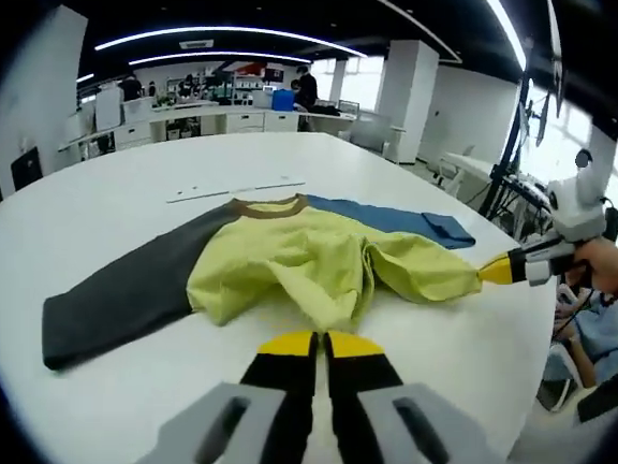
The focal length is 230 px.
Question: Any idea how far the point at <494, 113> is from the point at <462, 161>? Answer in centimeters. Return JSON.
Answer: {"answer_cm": 299.9}

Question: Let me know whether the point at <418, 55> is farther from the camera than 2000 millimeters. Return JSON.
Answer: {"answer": true}

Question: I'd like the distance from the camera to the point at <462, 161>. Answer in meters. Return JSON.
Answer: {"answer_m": 1.651}

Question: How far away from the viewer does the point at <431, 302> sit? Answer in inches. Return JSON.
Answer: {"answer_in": 9.3}

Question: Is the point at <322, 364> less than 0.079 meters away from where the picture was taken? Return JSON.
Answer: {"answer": false}

